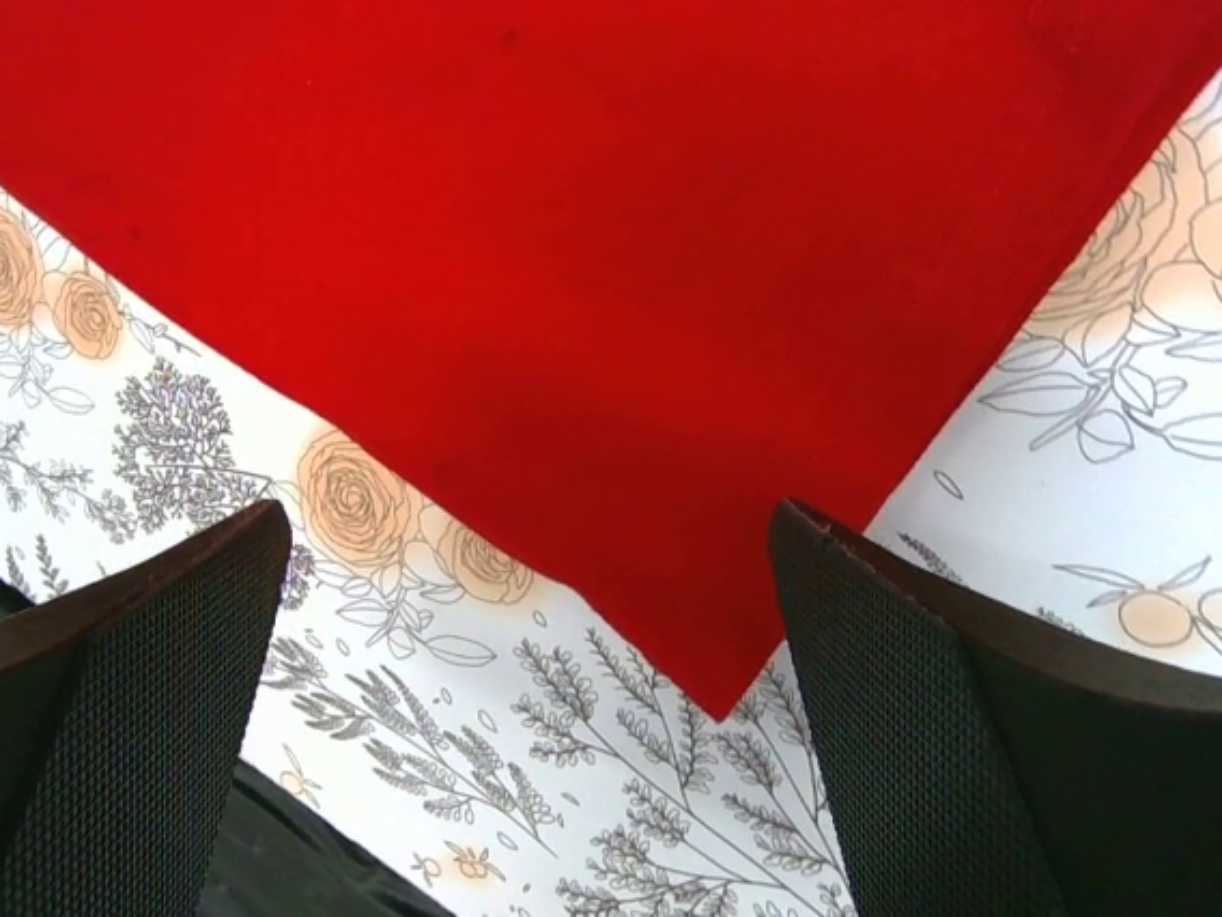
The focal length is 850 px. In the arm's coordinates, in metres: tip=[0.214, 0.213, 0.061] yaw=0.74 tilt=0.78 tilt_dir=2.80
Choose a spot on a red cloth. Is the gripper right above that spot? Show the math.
Red cloth: pixel (642, 205)
Where the gripper would land: (617, 455)
Error right in the image: about 0.005 m
Error up in the image: about 0.055 m
Image right, in the arm's axes = (cos(yaw), sin(yaw)) = (cos(0.74), sin(0.74)) = (0.738, 0.674)
Image up, in the arm's axes = (-sin(yaw), cos(yaw)) = (-0.674, 0.738)
Move = error right * image right + error up * image up = 0.005 * (0.738, 0.674) + 0.055 * (-0.674, 0.738) = (-0.033, 0.044) m
Goal = tip + move = (0.214, 0.213) + (-0.033, 0.044) = (0.181, 0.257) m
Distance to move = sqrt((-0.033)^2 + 0.044^2) = 0.055 m
Lined up (within 0.02 m)? 0.055 >= 0.02, so no
